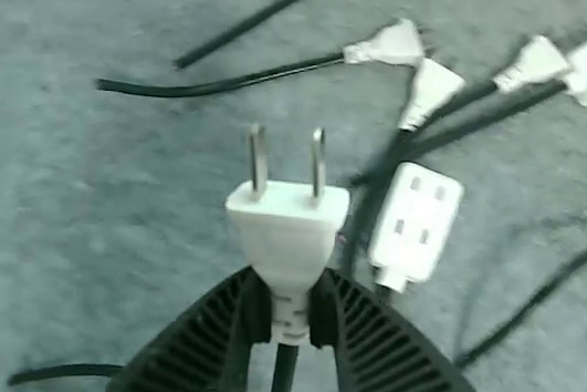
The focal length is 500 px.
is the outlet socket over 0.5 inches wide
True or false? true
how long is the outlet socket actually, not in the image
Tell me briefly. 2.3 inches or so.
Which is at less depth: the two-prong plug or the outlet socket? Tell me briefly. That would be the two-prong plug.
